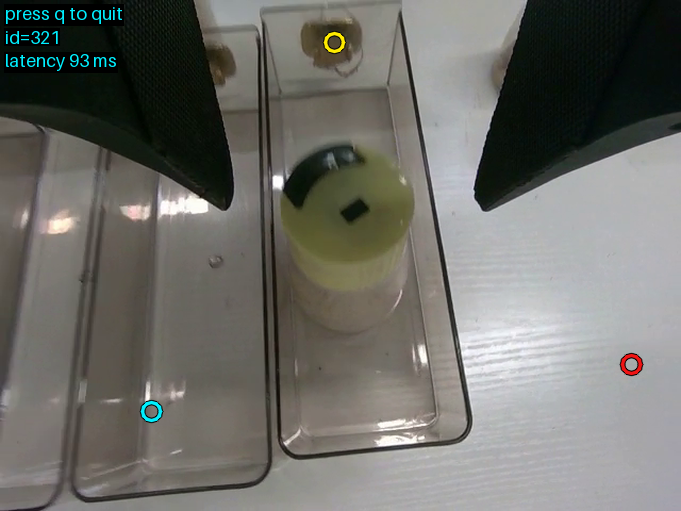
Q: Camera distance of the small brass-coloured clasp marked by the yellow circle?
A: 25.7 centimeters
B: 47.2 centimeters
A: A: 25.7 centimeters
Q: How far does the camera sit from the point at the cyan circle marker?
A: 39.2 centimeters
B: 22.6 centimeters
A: B: 22.6 centimeters
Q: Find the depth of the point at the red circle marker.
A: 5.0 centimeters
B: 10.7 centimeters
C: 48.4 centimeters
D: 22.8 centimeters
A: D: 22.8 centimeters
